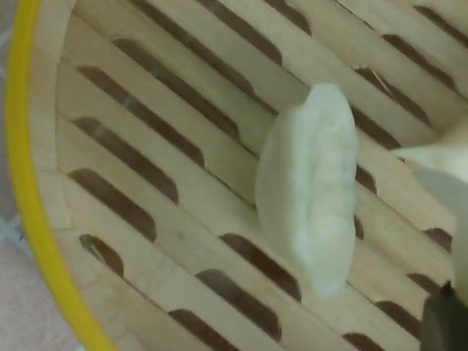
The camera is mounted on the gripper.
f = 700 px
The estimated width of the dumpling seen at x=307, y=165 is 3.1 centimetres.
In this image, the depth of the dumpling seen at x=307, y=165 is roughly 20.3 centimetres.
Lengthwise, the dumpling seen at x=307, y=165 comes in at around 5.5 centimetres.
